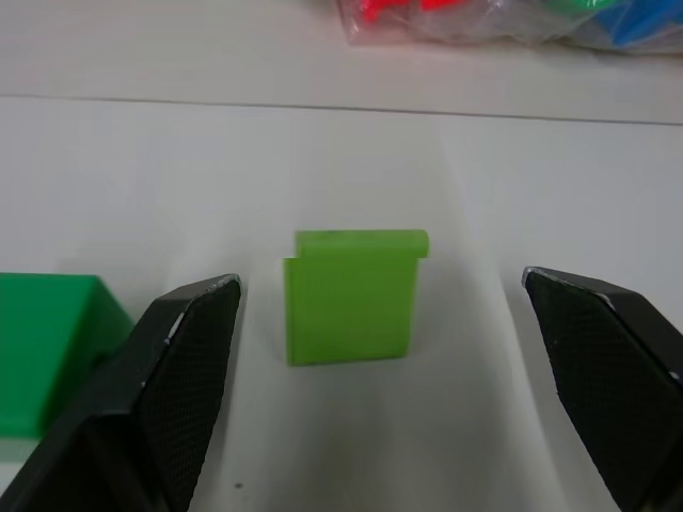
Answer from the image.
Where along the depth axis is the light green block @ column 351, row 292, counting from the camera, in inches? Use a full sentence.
Seen from the camera, the light green block @ column 351, row 292 lies at a depth of 3.9 inches.

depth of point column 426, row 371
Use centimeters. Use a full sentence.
In camera coordinates, point column 426, row 371 has a depth of 10.7 centimeters.

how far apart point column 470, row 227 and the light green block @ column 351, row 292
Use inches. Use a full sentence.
As the crow flies, point column 470, row 227 to the light green block @ column 351, row 292 is 2.5 inches.

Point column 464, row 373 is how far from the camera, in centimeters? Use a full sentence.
The camera is separated from point column 464, row 373 by 10.8 centimeters.

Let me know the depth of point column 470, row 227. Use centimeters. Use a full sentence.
The distance from the camera to point column 470, row 227 is 14.3 centimeters.

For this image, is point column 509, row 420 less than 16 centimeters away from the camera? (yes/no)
yes

